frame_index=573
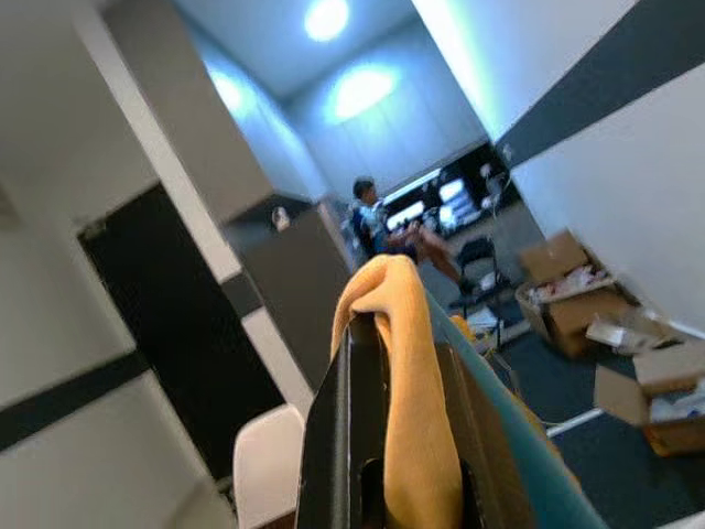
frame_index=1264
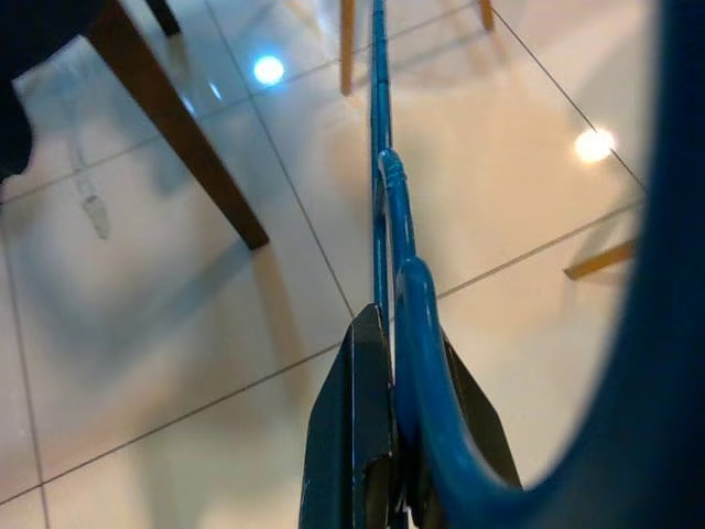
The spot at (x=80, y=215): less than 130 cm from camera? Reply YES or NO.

YES

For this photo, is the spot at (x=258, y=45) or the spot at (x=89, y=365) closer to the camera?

the spot at (x=89, y=365)

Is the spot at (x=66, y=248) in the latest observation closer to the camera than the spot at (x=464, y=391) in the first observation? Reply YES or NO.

NO

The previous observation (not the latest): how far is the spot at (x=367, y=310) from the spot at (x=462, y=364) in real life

2.4 cm

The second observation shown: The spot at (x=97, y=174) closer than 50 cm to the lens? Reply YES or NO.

NO

